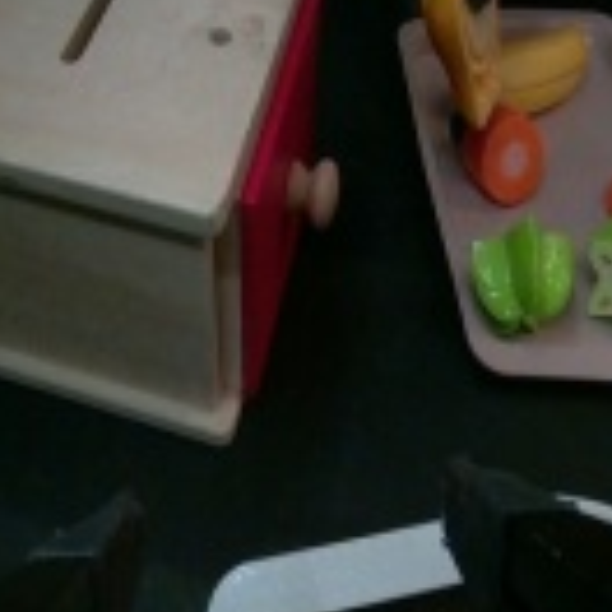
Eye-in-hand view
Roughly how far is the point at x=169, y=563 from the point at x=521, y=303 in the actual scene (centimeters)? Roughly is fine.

20

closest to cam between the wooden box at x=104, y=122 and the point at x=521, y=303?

wooden box at x=104, y=122

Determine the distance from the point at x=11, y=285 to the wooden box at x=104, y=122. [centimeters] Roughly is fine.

8

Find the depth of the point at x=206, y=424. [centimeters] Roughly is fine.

34

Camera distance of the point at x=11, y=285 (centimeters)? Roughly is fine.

31

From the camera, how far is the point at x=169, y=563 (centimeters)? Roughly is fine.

31

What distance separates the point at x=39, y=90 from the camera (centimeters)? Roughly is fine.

28

